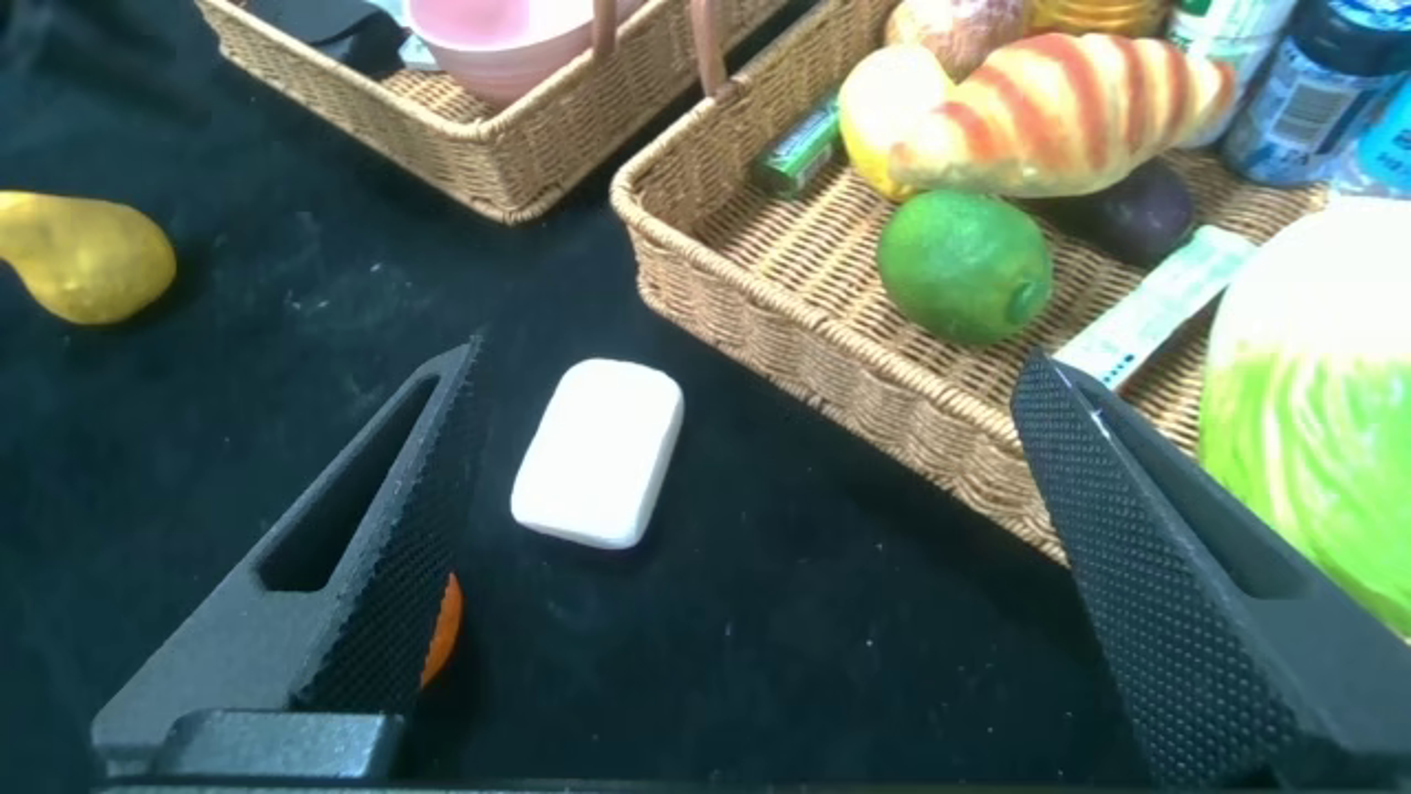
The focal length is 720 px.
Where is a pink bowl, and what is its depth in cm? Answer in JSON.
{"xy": [472, 43], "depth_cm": 45.5}
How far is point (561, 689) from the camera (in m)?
0.287
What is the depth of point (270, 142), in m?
0.511
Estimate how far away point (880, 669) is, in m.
0.277
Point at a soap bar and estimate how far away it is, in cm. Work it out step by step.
Position in the image: (609, 426)
Opposite edges: (569, 539), (628, 361)
Span in pixels = √((628 − 569)² + (539 − 361)²) = 188 px
True span ≈ 8.7 cm
Distance from the camera = focal length × true span ÷ span in pixels = 720 × 8.7 ÷ 188 = 33.3 cm
